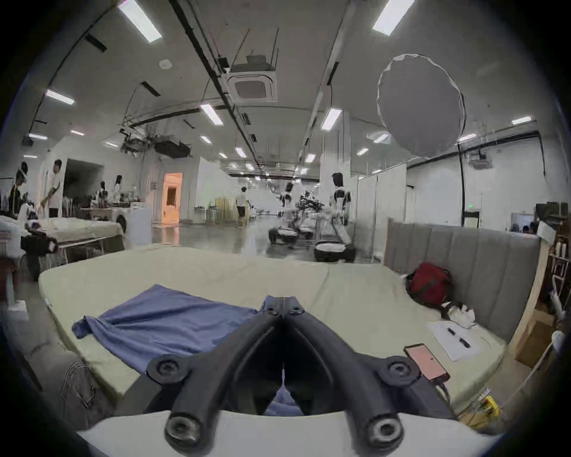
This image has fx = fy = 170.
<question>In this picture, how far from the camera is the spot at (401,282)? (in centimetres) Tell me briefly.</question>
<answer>Relative to the camera, the spot at (401,282) sits at a depth of 81.1 cm.</answer>
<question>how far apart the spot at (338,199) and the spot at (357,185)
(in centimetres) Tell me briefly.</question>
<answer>The 3D distance between the spot at (338,199) and the spot at (357,185) comes to 216.4 cm.</answer>
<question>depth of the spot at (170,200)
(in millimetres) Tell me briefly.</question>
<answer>Seen from the camera, the spot at (170,200) lies at a depth of 6559 mm.</answer>
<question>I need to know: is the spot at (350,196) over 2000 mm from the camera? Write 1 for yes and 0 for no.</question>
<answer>1</answer>
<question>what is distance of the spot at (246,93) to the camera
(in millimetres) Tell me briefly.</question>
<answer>Looking through the camera, the spot at (246,93) is about 2751 mm away.</answer>
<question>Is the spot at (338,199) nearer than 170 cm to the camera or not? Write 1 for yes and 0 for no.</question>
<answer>0</answer>
